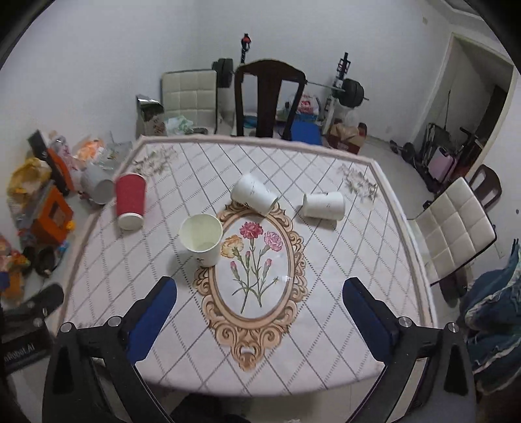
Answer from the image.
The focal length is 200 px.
Which direction should a lid resting on the grey cup at 97,187 be shifted in the image to cover the tipped cup at 254,194 instead, left or right?
right
If the arm swaps the places of the grey cup at 97,187 and the oval flower medallion, which way does the grey cup at 97,187 travel in the image, left or right?
right
Facing the same way as the lens, would the red ribbed cup at 131,201 be off to your left or right?
left
